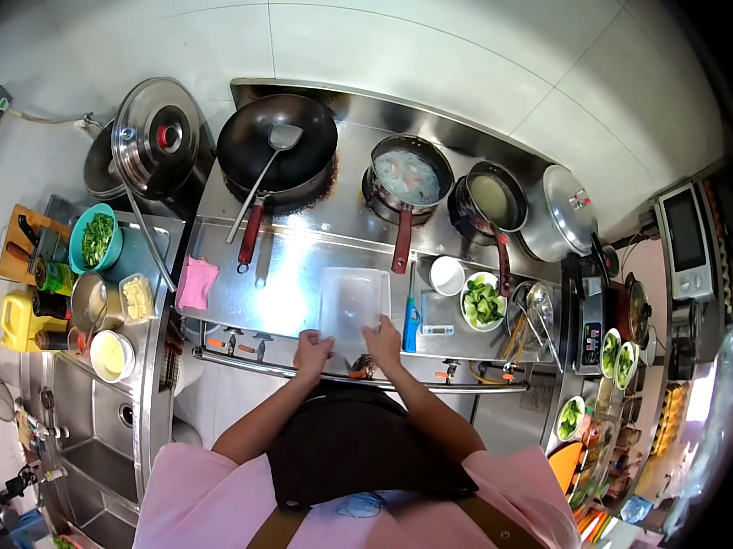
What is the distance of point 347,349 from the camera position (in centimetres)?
141.9

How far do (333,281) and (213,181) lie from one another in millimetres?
475

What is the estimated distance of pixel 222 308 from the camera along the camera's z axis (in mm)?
713

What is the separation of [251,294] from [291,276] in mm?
126

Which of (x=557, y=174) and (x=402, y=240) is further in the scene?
(x=557, y=174)

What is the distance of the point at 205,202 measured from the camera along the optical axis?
2.351 ft

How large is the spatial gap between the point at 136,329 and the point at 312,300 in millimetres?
549

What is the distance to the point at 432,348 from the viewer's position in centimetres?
81.5

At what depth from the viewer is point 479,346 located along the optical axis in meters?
0.85

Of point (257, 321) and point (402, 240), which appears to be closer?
point (402, 240)

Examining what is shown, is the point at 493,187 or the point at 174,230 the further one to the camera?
the point at 493,187

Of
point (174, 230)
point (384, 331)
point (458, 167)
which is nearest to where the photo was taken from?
point (384, 331)

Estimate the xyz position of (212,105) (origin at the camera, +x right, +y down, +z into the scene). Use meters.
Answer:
(-0.542, -0.631, 0.782)

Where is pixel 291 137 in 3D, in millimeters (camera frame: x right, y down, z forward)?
(-220, -424, 769)

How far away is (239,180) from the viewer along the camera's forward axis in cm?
65.3

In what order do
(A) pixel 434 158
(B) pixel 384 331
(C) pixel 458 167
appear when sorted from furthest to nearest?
(C) pixel 458 167 → (A) pixel 434 158 → (B) pixel 384 331

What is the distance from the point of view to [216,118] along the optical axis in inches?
33.29

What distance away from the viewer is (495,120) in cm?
78.3

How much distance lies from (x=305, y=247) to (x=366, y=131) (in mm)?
459

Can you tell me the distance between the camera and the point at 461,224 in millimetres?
811

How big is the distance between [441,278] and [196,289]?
69.1 centimetres

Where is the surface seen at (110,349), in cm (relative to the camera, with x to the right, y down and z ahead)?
(-73.3, 22.2, 53.8)

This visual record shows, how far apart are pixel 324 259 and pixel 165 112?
2.331ft
